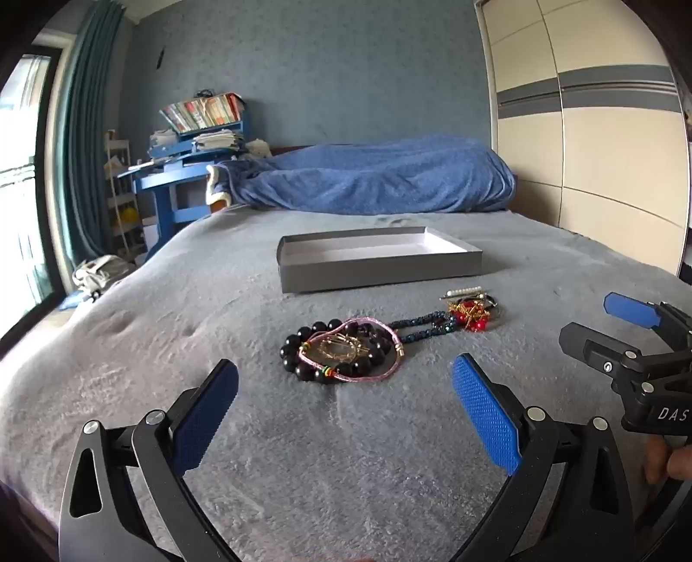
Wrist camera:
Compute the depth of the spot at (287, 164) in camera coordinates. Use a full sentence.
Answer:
The camera is separated from the spot at (287, 164) by 127.5 cm.
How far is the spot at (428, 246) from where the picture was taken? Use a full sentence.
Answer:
The spot at (428, 246) appears at a camera distance of 51.0 cm.
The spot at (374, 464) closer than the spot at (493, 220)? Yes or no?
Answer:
yes
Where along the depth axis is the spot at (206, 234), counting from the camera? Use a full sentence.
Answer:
The spot at (206, 234) has a depth from the camera of 63.5 cm.
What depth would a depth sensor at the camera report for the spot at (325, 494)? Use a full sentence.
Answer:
The camera is separated from the spot at (325, 494) by 10.2 cm.
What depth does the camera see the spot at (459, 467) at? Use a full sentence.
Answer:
From the viewpoint of this photo, the spot at (459, 467) is 10.9 cm away.
